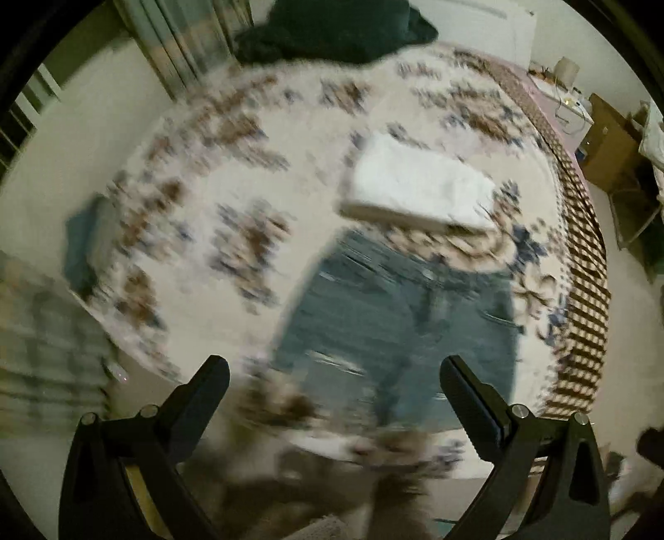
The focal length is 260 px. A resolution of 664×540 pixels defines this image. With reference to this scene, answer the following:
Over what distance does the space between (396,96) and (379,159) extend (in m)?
0.390

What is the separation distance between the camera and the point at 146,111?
2.981 feet

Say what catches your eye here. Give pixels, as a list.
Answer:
- dark green garment [332, 29]

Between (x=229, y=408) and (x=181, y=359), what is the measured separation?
156 mm

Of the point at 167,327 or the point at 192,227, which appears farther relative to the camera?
the point at 192,227

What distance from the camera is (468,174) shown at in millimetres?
495

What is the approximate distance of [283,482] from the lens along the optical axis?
72.8 centimetres

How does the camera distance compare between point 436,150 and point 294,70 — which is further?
point 294,70

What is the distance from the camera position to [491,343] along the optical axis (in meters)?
0.402

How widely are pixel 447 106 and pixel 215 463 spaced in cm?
158.9

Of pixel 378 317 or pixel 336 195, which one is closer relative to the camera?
pixel 378 317

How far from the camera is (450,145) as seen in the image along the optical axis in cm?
56.7

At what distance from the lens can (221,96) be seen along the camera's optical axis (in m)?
0.807

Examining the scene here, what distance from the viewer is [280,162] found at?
0.606m

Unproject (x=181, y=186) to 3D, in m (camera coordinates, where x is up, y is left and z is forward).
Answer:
(0.289, 0.467, 0.639)

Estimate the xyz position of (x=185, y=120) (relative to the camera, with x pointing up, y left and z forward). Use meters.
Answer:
(0.684, 0.630, 0.786)

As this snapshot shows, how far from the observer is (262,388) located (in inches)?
17.58

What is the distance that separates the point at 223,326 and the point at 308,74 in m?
0.987
